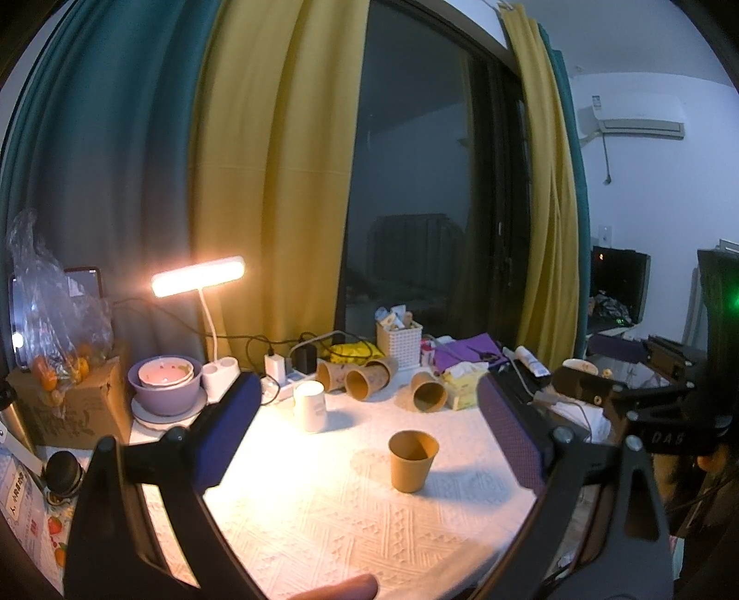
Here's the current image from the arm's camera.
**Question:** Locate the upright brown cup and estimate the distance from the camera (millimetres). Format: JSON
**Answer:** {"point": [412, 462], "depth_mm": 313}

**Question:** What is the distance between the camera and point x=440, y=424 (millimetres)? Format: JSON
**Answer:** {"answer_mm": 503}

**Question:** For the log: distance between the desk lamp at x=199, y=282 and point x=555, y=155 (millimetres)? Format: JSON
**Answer:** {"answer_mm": 1424}

